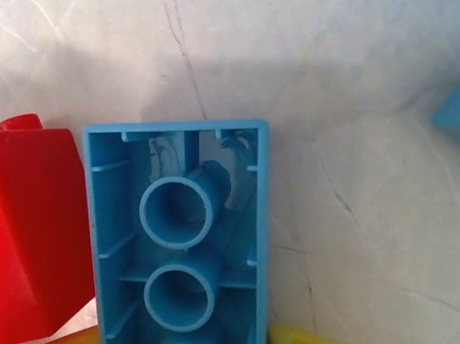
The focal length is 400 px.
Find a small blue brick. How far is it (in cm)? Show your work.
Position in the image: (199, 303)
Edges: (96, 279), (265, 279)
Size in pixels = 265 − 96 = 169 px
Physical size ≈ 3.0 cm
Depth = focal length × physical size ÷ size in pixels = 400 × 3.0 ÷ 169 = 7.1 cm
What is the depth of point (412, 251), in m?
0.08
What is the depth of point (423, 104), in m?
0.08
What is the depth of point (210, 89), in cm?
8.7
